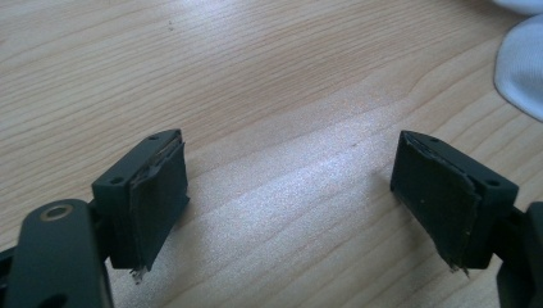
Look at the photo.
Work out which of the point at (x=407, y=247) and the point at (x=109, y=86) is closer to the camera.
point at (x=407, y=247)
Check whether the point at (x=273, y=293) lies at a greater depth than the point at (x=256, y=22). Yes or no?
No.
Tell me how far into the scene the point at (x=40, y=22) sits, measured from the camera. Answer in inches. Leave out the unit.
5.4
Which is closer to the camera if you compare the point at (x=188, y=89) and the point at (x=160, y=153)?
point at (x=160, y=153)
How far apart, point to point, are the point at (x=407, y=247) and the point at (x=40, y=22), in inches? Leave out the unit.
7.7
